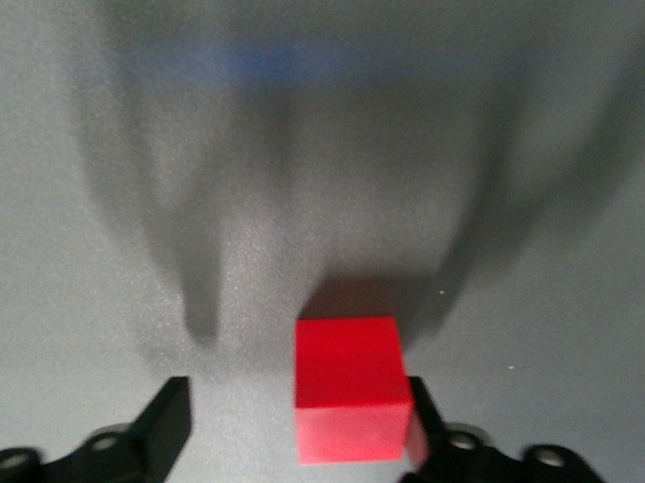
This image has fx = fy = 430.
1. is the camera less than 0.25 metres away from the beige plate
I don't see a beige plate.
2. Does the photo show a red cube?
Yes.
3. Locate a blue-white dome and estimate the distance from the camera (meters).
I can't spot any blue-white dome.
